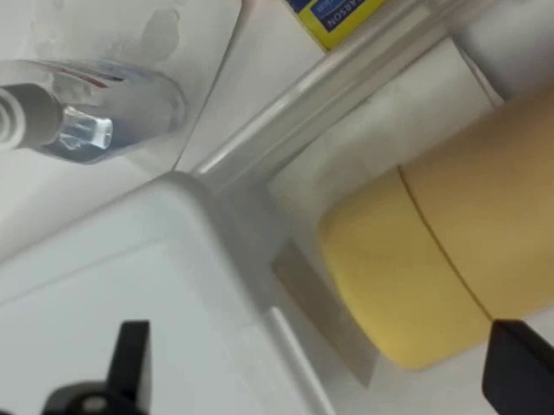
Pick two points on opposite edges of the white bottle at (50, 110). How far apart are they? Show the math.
Physical span ≈ 4.4 cm
Endpoints: (48, 154), (54, 62)
Span in the image = √((54 - 48)² + (154 - 62)²) = 92 px
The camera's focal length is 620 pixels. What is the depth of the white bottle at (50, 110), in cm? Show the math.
Depth = focal length × physical span / span in the image = 620 × 4.4 / 92 = 29.7 cm
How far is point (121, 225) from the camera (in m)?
0.275
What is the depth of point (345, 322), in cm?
38.5
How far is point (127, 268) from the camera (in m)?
0.284
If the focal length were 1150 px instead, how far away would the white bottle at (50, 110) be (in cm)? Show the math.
Depth = focal length × physical span / span in the image = 1150 × 4.4 / 92 = 55.0 cm
